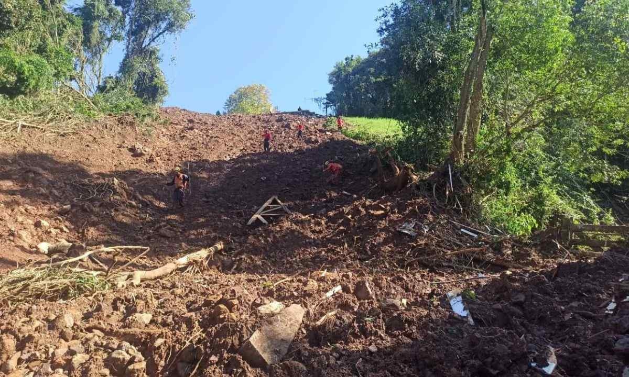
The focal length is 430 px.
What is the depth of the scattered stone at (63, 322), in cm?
455.9
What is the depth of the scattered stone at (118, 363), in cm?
404.7
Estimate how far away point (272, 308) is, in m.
4.680
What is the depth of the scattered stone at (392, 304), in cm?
483.2
